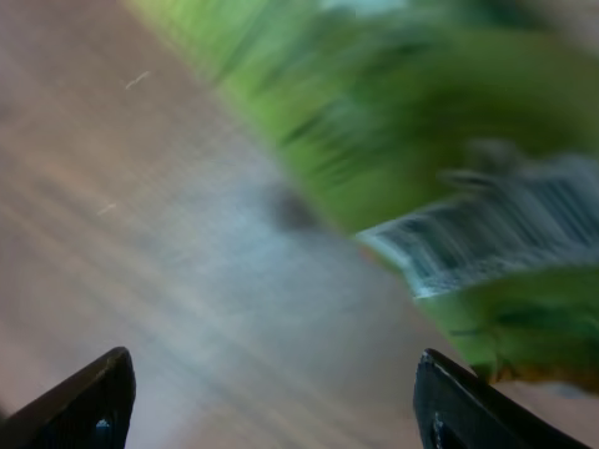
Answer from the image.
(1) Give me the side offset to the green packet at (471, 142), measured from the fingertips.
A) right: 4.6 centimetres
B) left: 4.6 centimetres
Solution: A
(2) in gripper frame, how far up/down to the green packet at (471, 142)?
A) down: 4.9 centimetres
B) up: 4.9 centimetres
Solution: B
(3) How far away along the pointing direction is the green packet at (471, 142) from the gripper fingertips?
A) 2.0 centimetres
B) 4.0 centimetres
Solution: A
